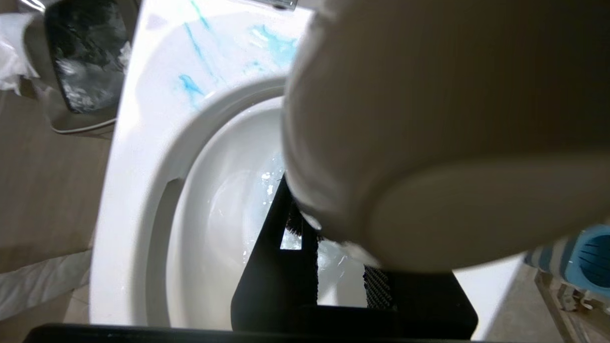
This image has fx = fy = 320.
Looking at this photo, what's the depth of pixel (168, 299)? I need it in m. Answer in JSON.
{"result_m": 0.358}

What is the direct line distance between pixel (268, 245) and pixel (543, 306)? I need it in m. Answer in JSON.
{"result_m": 0.790}

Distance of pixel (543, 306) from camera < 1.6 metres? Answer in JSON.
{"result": true}

